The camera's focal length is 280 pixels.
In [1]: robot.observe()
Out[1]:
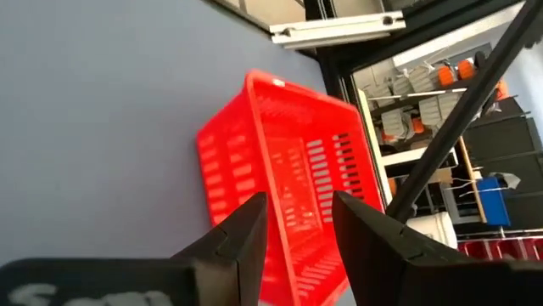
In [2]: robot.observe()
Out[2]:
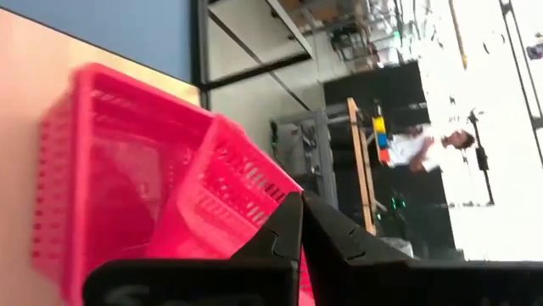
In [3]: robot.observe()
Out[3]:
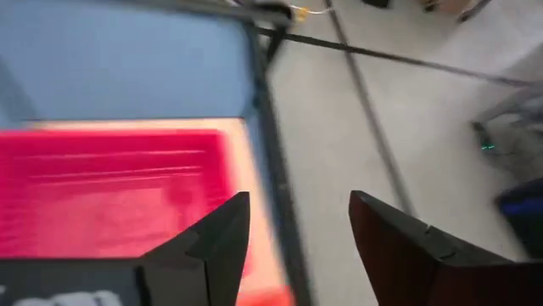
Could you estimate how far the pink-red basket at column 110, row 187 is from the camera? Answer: Roughly 22.3 centimetres from the viewpoint.
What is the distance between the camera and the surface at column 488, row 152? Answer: It's roughly 202.7 centimetres from the lens.
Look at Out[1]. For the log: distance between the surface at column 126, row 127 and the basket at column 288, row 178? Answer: Somewhere around 12.6 centimetres.
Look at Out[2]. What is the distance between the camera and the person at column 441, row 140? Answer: Maybe 288.6 centimetres.
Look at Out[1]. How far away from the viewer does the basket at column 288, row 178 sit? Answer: I'd estimate 21.9 centimetres.
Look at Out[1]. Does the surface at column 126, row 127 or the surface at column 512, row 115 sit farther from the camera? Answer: The more distant is the surface at column 512, row 115.
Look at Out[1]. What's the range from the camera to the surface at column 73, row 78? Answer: Around 11.5 centimetres.
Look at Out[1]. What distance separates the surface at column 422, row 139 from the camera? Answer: It's about 221.5 centimetres away.
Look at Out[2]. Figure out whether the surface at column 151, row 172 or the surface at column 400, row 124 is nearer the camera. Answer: The surface at column 151, row 172 sits closer.
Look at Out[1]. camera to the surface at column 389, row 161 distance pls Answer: The camera is 188.1 centimetres from the surface at column 389, row 161.
